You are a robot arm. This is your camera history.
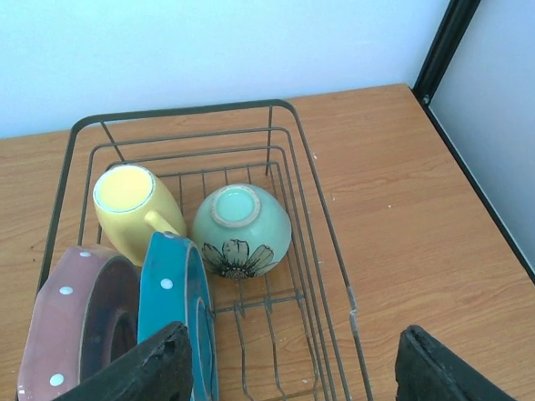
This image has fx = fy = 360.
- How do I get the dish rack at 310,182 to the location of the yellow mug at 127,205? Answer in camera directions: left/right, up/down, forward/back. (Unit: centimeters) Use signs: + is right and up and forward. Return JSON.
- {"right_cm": -17.8, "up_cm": -3.8, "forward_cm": -18.1}
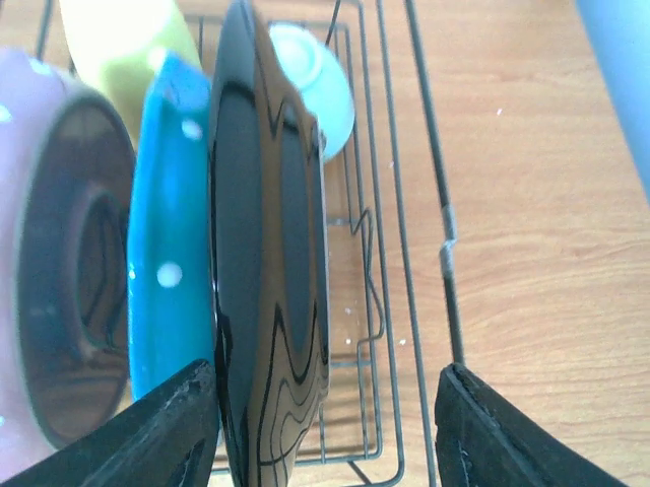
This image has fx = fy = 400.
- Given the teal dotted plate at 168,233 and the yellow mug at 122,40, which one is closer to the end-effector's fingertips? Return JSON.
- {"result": "teal dotted plate"}
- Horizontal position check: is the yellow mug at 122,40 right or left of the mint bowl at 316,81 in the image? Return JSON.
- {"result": "left"}
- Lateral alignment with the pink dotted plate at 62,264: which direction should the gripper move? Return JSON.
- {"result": "left"}
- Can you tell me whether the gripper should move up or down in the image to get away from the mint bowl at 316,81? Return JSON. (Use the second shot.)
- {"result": "down"}
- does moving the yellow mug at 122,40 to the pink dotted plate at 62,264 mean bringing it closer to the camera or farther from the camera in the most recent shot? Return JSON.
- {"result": "closer"}
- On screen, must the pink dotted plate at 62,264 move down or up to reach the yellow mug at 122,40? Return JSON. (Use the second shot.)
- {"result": "up"}
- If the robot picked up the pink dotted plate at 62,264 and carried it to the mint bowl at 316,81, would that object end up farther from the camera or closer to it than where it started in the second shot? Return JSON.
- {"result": "farther"}
